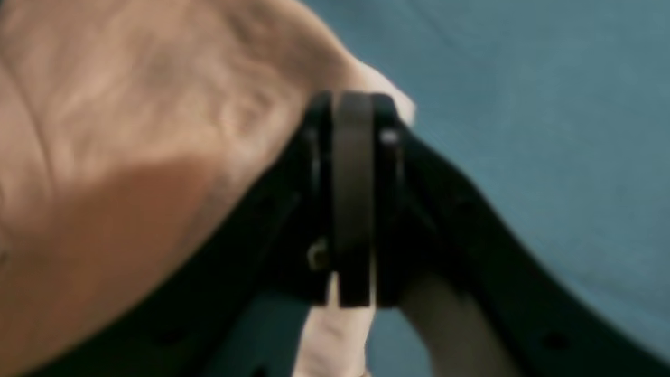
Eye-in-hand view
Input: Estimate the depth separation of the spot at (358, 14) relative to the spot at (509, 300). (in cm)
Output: 17.1 centimetres
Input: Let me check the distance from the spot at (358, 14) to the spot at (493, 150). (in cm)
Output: 9.1 centimetres
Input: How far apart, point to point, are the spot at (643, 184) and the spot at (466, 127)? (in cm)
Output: 8.8 centimetres
